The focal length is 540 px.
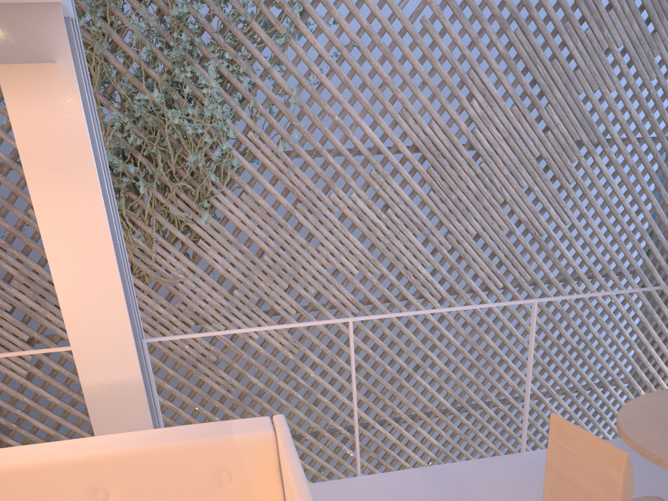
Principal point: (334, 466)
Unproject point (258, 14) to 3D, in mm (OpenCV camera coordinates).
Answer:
(-353, -2098, 2493)

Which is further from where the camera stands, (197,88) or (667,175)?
(667,175)

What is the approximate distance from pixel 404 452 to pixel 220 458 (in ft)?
8.60

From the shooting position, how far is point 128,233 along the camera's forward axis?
2.61 metres

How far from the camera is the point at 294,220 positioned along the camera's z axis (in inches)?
159

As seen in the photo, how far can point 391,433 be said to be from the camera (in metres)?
3.53

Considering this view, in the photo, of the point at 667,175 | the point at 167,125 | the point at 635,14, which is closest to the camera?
the point at 167,125

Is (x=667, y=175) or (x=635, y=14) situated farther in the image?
(x=667, y=175)

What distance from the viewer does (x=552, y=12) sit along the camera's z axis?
2810 mm

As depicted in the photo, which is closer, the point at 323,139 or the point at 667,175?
the point at 323,139

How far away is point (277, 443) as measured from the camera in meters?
1.14

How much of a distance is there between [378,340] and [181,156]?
1392 mm

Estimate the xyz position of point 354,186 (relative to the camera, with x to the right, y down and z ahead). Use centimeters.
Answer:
(11, -148, 284)

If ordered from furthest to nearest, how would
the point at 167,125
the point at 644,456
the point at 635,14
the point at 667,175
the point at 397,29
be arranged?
the point at 397,29
the point at 667,175
the point at 635,14
the point at 167,125
the point at 644,456

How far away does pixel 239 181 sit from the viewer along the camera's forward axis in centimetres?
267

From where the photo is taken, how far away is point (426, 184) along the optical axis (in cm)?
411

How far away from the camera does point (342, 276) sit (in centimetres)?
426

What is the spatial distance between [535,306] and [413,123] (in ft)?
5.90

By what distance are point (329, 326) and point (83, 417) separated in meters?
1.45

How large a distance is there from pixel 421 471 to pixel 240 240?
304 cm

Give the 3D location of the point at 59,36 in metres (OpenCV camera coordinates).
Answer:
(-0.55, -0.86, 1.08)

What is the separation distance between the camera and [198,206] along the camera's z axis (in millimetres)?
2659

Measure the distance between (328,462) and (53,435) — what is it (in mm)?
1586
